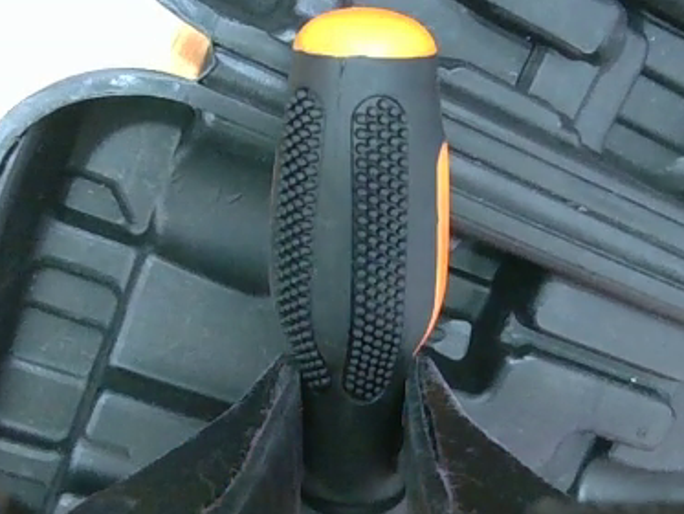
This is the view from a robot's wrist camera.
Operator: Quick one: depth of the spot at (459,358)?
Robot: Depth: 17.5 centimeters.
Operator: Quick one: depth of the spot at (165,171)?
Robot: Depth: 15.9 centimeters.
Operator: Quick one: depth of the spot at (576,41)?
Robot: Depth: 14.1 centimeters.
Operator: Quick one: depth of the spot at (153,368)?
Robot: Depth: 16.2 centimeters.
Operator: Quick one: depth of the spot at (380,270)?
Robot: Depth: 11.5 centimeters.
Operator: Quick one: depth of the spot at (92,228)?
Robot: Depth: 15.9 centimeters.
Operator: Please tell me the depth of the spot at (165,67) as seen from the camera.
Robot: It's 15.9 centimeters away.
